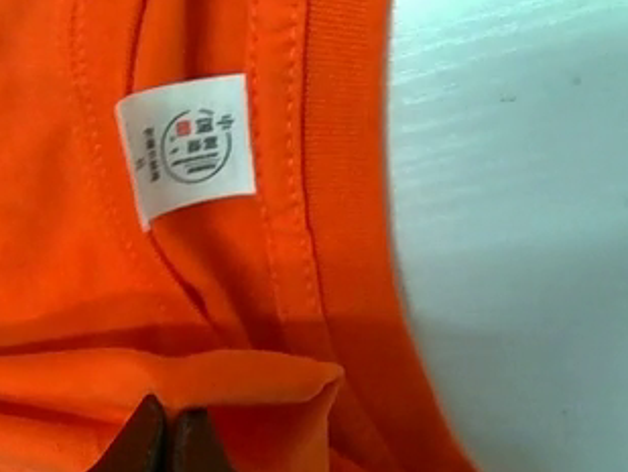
Prompt: What distance is the spot at column 285, row 121 from the camera at in inches? Number only.
Response: 6.4

Prompt: distance camera the spot at column 570, row 440
I need it in inches. Number only.
Response: 7.1

Prompt: In terms of distance from the camera, does the spot at column 263, row 129 exceed the spot at column 163, row 442? (yes/no)
Response: Yes.

Prompt: What depth does the camera see the spot at column 220, row 3 at in inches? Number only.
Response: 6.2

Prompt: What's the range from the camera to the spot at column 358, row 391 in inches? Number only.
Response: 7.1

Prompt: how about the spot at column 218, row 332, is it farther than 3.5 inches from the camera
(yes/no)
Response: Yes.

